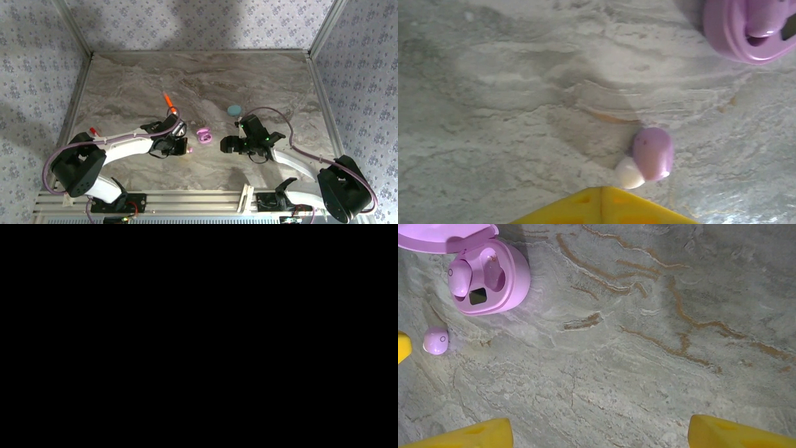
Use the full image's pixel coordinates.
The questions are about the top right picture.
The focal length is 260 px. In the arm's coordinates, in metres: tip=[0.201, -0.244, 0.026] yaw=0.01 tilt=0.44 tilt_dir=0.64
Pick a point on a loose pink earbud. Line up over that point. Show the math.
Loose pink earbud: pixel (652, 153)
Spot straight below the gripper: (587, 184)
Offset right in the picture ~ 0.023 m
Offset up in the picture ~ 0.015 m
Picture right, in the arm's axes = (cos(yaw), sin(yaw)) = (cos(0.01), sin(0.01)) = (1.000, 0.010)
Picture up, in the arm's axes = (-sin(yaw), cos(yaw)) = (-0.010, 1.000)
Move = offset right * picture right + offset up * picture up = 0.023 * (1.000, 0.010) + 0.015 * (-0.010, 1.000) = (0.023, 0.015) m
Target = tip + move = (0.201, -0.244) + (0.023, 0.015) = (0.224, -0.229) m
Length of the move = sqrt(0.023**2 + 0.015**2) = 0.027 m
Lined up to begin with (within 0.02 m)? 0.027 >= 0.02, so no
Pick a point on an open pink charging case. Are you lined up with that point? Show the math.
Open pink charging case: pixel (724, 18)
Spot straight below the gripper: (587, 184)
Offset right in the picture ~ 0.046 m
Offset up in the picture ~ 0.065 m
Picture right, in the arm's axes = (cos(yaw), sin(yaw)) = (cos(0.01), sin(0.01)) = (1.000, 0.010)
Picture up, in the arm's axes = (-sin(yaw), cos(yaw)) = (-0.010, 1.000)
Move = offset right * picture right + offset up * picture up = 0.046 * (1.000, 0.010) + 0.065 * (-0.010, 1.000) = (0.045, 0.065) m
Target = tip + move = (0.201, -0.244) + (0.045, 0.065) = (0.246, -0.179) m
Length of the move = sqrt(0.045**2 + 0.065**2) = 0.079 m
Lined up (within 0.02 m)? 0.079 >= 0.02, so no
